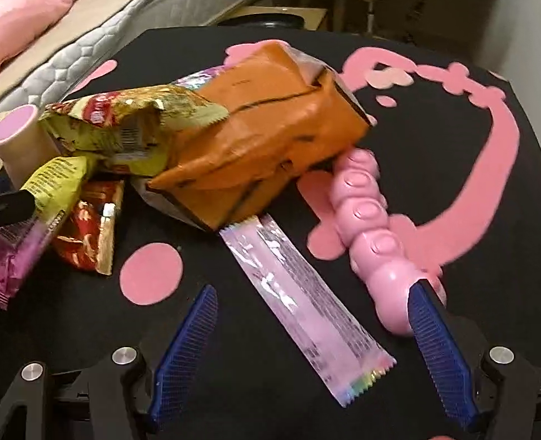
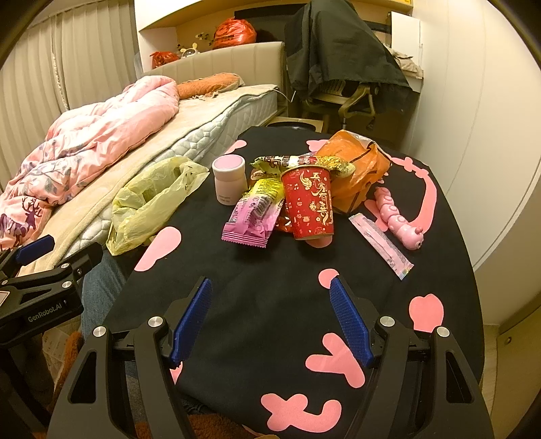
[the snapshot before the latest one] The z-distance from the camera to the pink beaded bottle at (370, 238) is 19 centimeters.
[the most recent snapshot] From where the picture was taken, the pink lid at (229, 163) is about 30 centimeters away.
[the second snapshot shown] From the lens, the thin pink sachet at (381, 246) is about 26 centimeters away.
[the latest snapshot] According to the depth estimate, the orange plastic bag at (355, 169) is 29 centimeters from the camera.
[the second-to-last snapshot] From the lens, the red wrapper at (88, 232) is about 20 centimeters away.
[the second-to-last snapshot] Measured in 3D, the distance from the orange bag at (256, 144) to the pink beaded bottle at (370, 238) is 8 centimeters.
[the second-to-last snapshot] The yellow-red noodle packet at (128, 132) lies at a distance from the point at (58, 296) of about 12 centimeters.
